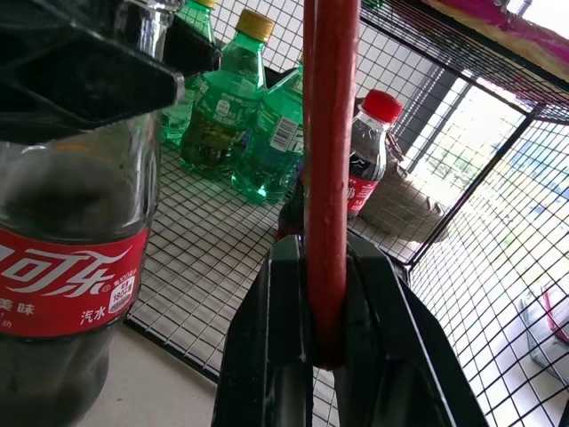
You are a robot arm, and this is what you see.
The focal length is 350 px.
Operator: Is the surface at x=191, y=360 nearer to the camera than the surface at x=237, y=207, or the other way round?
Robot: the surface at x=191, y=360
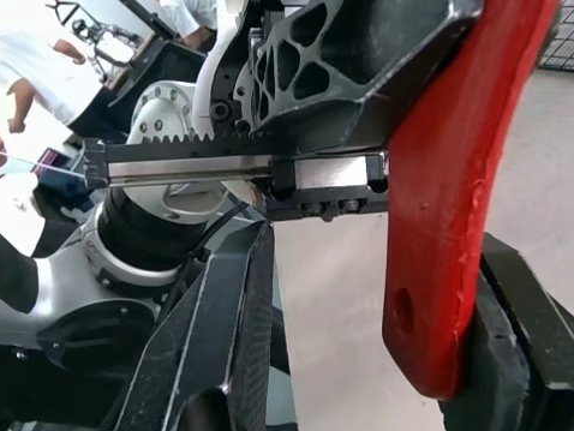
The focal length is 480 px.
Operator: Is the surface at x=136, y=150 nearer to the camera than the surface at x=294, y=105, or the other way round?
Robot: the surface at x=294, y=105
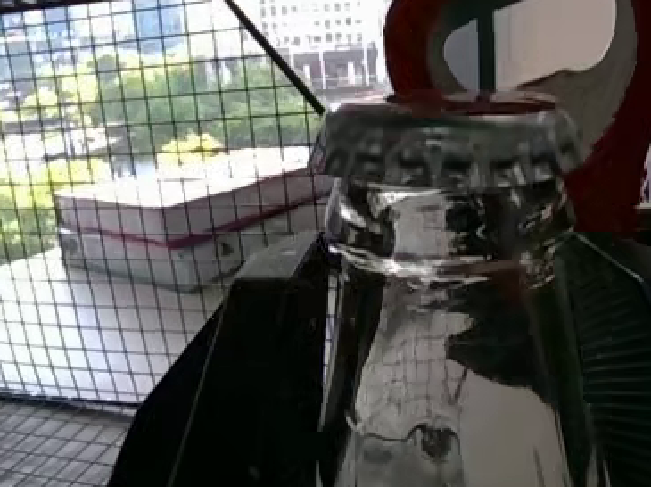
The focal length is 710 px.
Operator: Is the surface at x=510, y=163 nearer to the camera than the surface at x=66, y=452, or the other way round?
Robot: the surface at x=510, y=163
